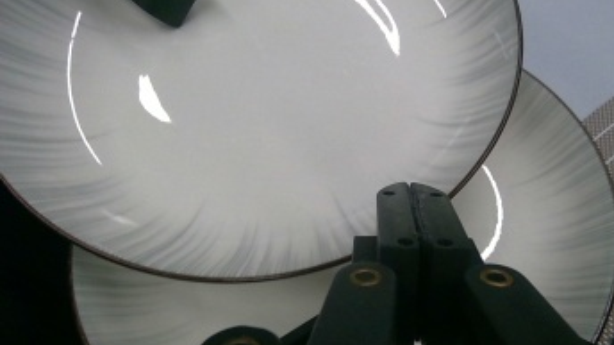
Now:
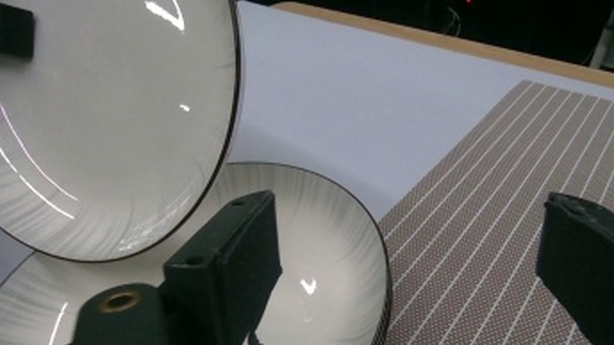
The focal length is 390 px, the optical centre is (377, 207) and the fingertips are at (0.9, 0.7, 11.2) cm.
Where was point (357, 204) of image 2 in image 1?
[566, 115]
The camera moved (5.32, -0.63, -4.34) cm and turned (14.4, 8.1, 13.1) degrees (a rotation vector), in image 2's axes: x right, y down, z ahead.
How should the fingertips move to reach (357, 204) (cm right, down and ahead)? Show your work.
Same point in image 1: (566, 115)
Lens distortion: small
Without the rotation = (566, 115) rotated by (-14.4, -8.1, -13.1) degrees = (484, 185)
Shift in x = 484 - 357 = 127 px
Pixels from centre = 484 - 377 = 107 px
Depth = (focal length × move right - pixels from centre × move ahead) / shift = (390 × 5.32 - 107 × (-4.34)) / 127 = (2074.8 - (-464.38)) / 127 = 2539.18 / 127 = 20.0 cm
Right of the camera = (x - centre x) × depth / focal length = (357 - 377) × 20.0 / 390 = -1.0 cm
Down from the camera = (y - centre y) × depth / focal length = (204 - 207) × 20.0 / 390 = -0.2 cm
Offset = (right, down, depth) - fingertips = (-1.0, -0.2, 20.0) - (0.9, 0.7, 11.2) = (-1.9, -0.9, 8.8) cm
Between the fingers? no
